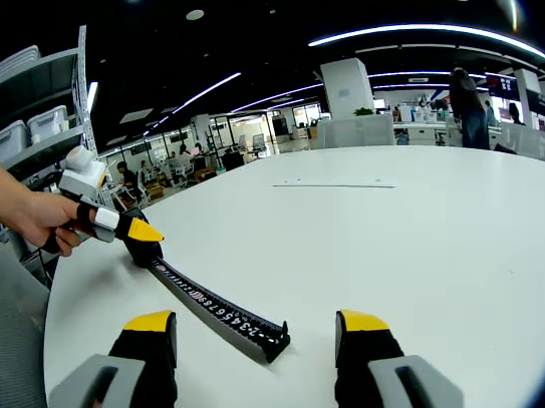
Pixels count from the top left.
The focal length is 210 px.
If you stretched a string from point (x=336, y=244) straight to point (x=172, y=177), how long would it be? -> 5.632 meters.
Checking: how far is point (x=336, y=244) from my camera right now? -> 0.235 meters.
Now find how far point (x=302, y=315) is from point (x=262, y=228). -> 0.182 meters.
